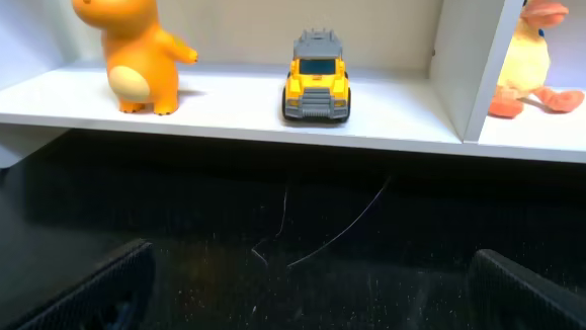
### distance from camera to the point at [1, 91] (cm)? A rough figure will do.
Approximately 40 centimeters.

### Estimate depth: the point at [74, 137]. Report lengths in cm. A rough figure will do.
Looks like 49 centimeters.

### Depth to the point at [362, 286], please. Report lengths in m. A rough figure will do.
Roughly 0.26 meters.

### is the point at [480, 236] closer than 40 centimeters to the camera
Yes

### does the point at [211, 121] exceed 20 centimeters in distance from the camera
Yes

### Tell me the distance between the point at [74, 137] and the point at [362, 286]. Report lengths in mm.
Looks like 469 millimeters.

